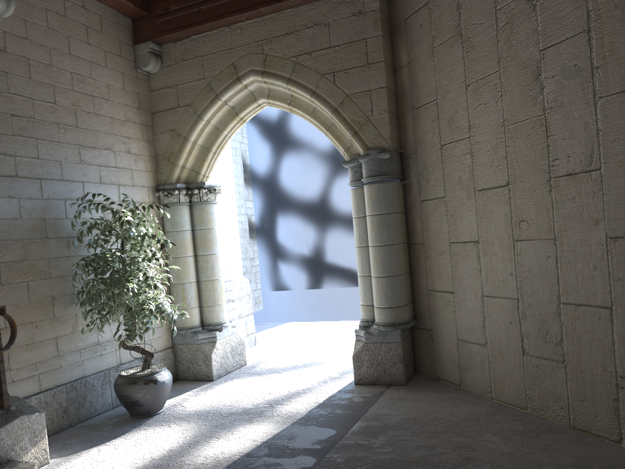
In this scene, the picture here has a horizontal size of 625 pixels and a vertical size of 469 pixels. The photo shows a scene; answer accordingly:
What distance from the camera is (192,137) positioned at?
4639 millimetres

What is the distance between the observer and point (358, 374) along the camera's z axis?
415cm

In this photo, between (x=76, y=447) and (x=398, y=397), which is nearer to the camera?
(x=76, y=447)

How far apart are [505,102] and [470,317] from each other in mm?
1389

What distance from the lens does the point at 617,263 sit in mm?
2583

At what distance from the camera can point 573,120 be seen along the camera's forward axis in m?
2.73

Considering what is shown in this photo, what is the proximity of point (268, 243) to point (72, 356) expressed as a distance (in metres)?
3.07

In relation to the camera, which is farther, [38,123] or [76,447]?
[38,123]

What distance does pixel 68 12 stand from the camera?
399 centimetres

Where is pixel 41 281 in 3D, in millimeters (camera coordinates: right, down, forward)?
(-1814, 148, 3624)

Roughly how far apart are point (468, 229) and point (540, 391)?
1.10 meters

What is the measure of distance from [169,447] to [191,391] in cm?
124

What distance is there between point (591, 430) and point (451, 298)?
1265mm

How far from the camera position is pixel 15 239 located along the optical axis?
346cm

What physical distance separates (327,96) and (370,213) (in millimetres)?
958

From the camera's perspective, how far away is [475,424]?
3.11m

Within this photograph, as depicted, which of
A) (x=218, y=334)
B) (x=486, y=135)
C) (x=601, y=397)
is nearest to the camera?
(x=601, y=397)

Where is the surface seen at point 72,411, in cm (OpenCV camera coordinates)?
(-167, 105, 376)

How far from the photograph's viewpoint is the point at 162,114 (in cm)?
473

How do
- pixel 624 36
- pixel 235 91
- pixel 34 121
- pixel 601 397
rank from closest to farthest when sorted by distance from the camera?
pixel 624 36
pixel 601 397
pixel 34 121
pixel 235 91

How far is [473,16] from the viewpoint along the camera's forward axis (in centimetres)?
333

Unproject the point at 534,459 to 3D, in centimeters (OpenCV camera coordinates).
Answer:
(106, 96, 259)

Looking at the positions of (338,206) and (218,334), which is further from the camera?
(338,206)
